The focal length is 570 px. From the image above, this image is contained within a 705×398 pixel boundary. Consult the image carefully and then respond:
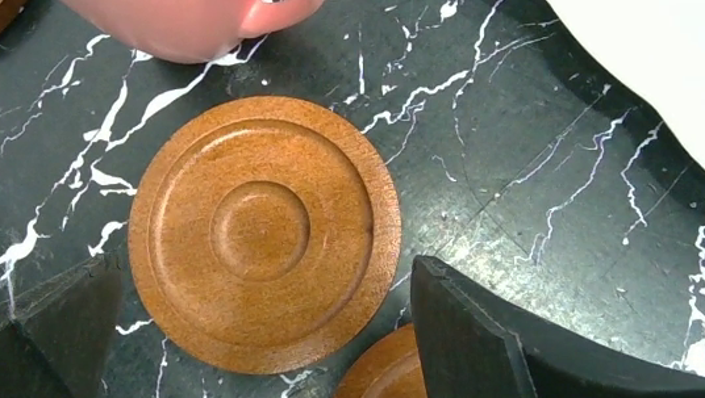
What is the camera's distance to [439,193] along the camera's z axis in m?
0.228

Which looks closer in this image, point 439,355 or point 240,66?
point 439,355

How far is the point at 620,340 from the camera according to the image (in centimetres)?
21.2

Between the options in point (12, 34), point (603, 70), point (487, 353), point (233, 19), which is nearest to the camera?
point (487, 353)

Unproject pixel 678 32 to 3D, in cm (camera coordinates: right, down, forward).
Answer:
(12.1, -6.3, 22.7)

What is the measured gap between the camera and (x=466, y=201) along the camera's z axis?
226 millimetres

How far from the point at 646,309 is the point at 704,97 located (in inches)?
3.09

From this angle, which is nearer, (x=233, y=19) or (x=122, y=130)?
(x=233, y=19)

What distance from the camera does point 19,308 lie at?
0.099m

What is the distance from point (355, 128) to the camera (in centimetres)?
22.5

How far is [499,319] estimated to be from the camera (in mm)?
99

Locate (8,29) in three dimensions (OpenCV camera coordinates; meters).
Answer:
(-0.168, -0.083, 0.261)

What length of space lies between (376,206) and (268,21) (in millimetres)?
82

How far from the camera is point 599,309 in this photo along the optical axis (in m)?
0.215

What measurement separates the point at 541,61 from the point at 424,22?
0.049m

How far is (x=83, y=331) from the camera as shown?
0.117 meters

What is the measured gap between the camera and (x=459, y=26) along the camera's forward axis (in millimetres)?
240

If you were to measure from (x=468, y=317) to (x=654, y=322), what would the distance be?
141 millimetres

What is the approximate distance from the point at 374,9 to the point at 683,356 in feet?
0.575

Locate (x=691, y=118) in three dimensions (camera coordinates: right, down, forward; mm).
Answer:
(116, -28, 209)

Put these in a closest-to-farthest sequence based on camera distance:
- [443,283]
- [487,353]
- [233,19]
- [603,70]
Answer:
[487,353] → [443,283] → [233,19] → [603,70]

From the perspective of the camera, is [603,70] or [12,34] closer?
[603,70]

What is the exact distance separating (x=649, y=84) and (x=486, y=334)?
15.3 centimetres
